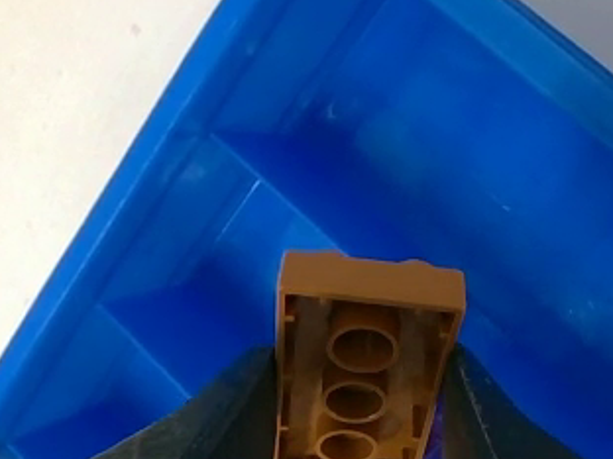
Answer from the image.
Of pixel (181, 293) and pixel (132, 199), the shallower in depth is pixel (132, 199).
Pixel (130, 377) lies at roughly thirty-seven centimetres from the camera.
The camera's distance to pixel (325, 195) comes out to twenty-nine centimetres.
